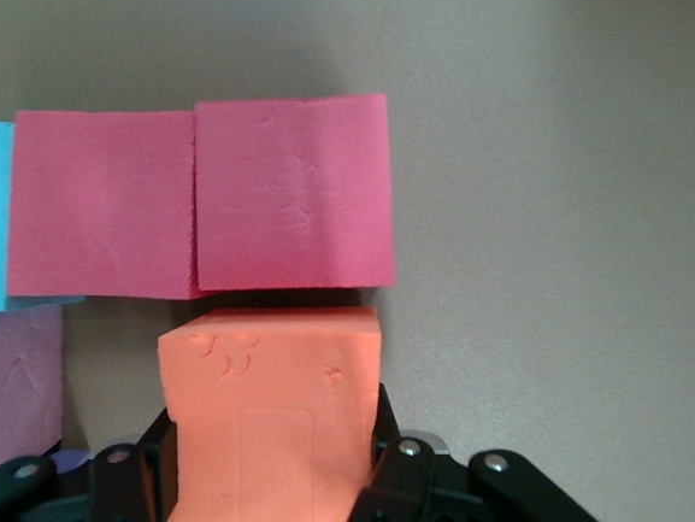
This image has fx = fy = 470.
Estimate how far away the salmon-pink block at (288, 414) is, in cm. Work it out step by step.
Physical size ≈ 5.8 cm
Edge pixels: (169, 414), (375, 414)
Apparent size = 375 − 169 = 206 px
Distance = focal length × physical size / apparent size = 470 × 5.8 / 206 = 13.2 cm
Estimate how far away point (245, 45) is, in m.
0.211
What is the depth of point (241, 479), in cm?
12.8
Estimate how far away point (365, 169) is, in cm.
14.2
